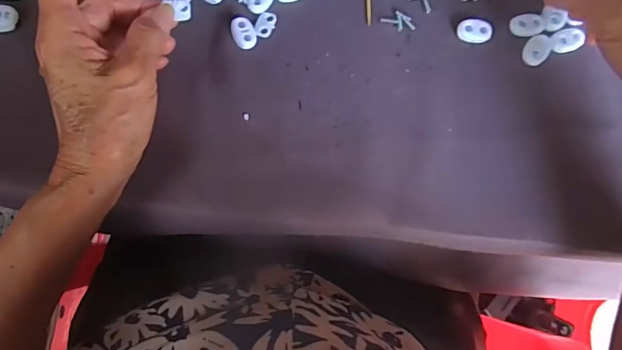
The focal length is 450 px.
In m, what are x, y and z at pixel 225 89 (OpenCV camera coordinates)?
(-0.060, -0.058, 0.303)

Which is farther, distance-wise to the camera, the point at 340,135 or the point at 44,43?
the point at 340,135

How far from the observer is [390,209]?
31.1 cm

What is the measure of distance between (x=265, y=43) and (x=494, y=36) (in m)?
0.159

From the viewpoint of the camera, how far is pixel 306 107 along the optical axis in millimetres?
312

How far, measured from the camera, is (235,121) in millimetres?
300

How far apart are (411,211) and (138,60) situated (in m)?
0.198

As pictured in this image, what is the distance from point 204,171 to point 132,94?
75 mm

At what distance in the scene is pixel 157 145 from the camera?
0.283 meters

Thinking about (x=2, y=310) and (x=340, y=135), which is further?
(x=340, y=135)

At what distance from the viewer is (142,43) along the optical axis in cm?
24.4

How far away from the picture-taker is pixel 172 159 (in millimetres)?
285

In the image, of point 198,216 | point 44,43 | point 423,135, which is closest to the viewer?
point 44,43

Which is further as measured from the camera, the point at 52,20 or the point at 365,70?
the point at 365,70

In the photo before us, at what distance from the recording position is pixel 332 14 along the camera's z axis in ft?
1.084

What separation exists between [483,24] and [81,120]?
27.4cm

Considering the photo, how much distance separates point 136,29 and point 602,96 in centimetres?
31.3

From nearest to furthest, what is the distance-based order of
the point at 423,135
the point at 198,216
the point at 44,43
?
the point at 44,43 → the point at 198,216 → the point at 423,135

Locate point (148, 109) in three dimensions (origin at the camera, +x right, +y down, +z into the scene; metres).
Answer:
(-0.093, -0.037, 0.244)

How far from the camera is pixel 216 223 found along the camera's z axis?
291 mm

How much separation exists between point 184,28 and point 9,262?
0.190 meters

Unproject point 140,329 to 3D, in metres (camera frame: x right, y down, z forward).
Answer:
(-0.124, 0.111, 0.301)

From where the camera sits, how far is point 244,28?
310 millimetres
